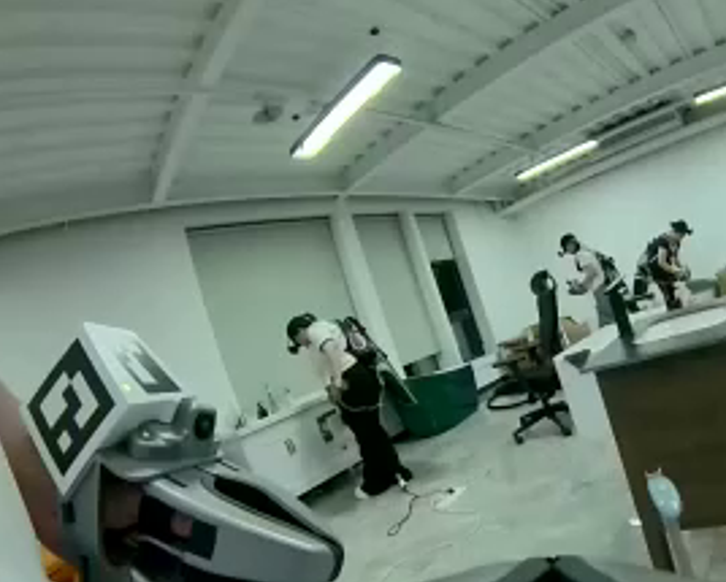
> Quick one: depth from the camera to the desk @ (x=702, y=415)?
Approximately 69 cm.
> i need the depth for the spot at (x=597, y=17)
Approximately 216 cm.
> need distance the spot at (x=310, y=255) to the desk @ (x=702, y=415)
Approximately 380 cm.
